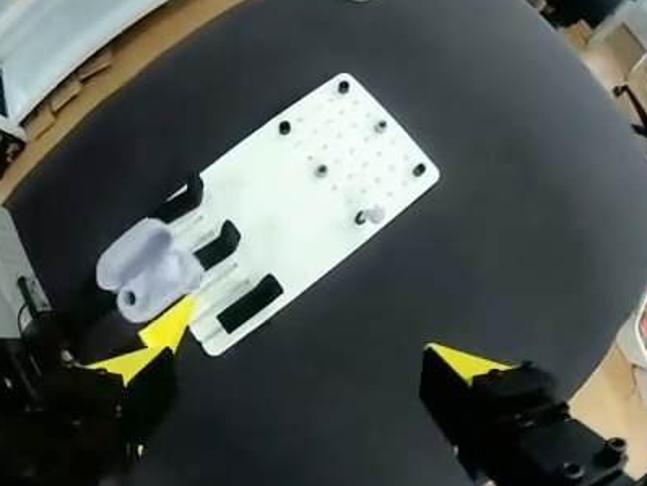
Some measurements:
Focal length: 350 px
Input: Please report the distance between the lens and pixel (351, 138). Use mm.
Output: 343 mm
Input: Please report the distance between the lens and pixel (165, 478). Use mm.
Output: 299 mm
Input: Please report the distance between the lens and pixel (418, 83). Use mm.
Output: 360 mm
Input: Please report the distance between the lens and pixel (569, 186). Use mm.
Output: 353 mm
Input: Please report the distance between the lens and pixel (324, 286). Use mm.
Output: 330 mm
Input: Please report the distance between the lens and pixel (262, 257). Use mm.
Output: 327 mm
